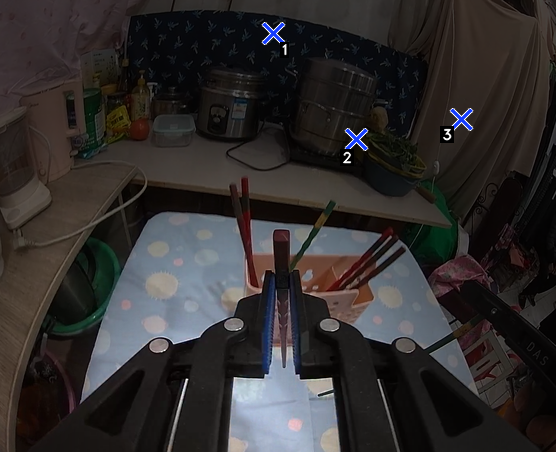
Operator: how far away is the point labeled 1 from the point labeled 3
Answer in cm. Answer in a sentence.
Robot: They're about 98.2 centimeters apart.
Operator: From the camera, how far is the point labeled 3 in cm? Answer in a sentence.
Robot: It's about 87.5 centimeters away.
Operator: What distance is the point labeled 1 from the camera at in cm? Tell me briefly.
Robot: Approximately 79.6 centimeters.
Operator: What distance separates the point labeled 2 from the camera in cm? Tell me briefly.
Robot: Looks like 81.7 centimeters.
